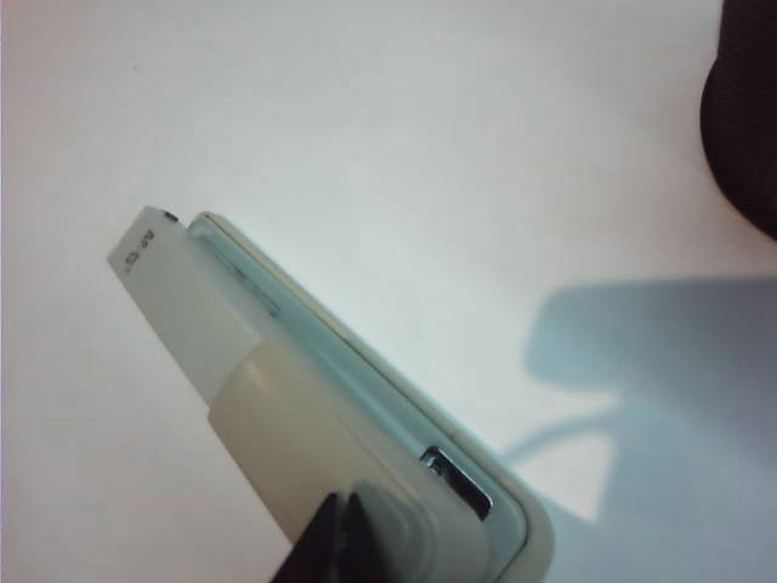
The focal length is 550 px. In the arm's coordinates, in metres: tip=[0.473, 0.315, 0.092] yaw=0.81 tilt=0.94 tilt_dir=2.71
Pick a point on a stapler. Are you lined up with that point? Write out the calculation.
Stapler: pixel (281, 402)
Where the gripper would land if lowered vertically: (375, 501)
Error right in the picture: about -0.026 m
Error up in the picture: about 0.020 m
Picture right, in the arm's axes = (cos(yaw), sin(yaw)) = (cos(0.81), sin(0.81)) = (0.689, 0.724)
Picture up, in the arm's axes = (-sin(yaw), cos(yaw)) = (-0.724, 0.689)
Move = error right * picture right + error up * picture up = -0.026 * (0.689, 0.724) + 0.020 * (-0.724, 0.689) = (-0.032, -0.005) m
Target = tip + move = (0.473, 0.315) + (-0.032, -0.005) = (0.441, 0.310) m
Length of the move = sqrt((-0.032)^2 + (-0.005)^2) = 0.032 m
Lined up (within 0.02 m)? 0.032 >= 0.02, so no
